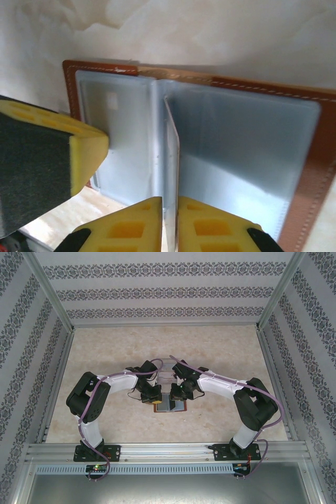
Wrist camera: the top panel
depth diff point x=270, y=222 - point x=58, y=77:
-3.1 centimetres
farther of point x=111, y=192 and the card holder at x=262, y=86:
point x=111, y=192
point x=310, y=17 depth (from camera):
7.9 centimetres
